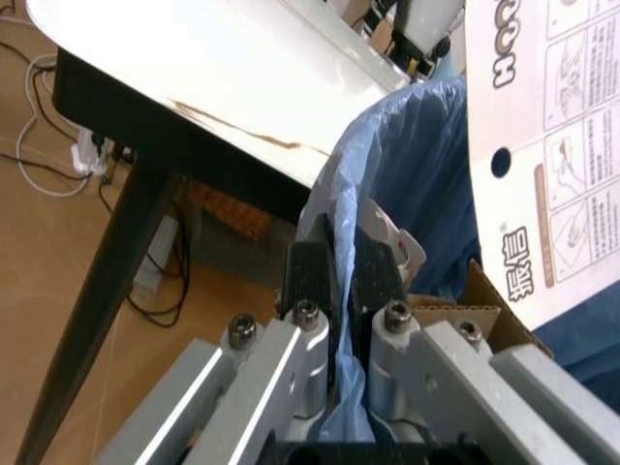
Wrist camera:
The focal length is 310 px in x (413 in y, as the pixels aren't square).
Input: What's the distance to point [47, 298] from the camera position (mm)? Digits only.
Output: 782
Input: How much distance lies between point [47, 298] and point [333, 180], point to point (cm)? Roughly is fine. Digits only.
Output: 94
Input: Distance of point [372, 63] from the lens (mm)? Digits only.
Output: 847
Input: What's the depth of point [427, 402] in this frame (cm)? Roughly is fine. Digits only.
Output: 8
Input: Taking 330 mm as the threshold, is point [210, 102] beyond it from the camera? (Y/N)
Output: N
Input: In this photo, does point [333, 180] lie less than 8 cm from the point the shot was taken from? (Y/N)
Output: N
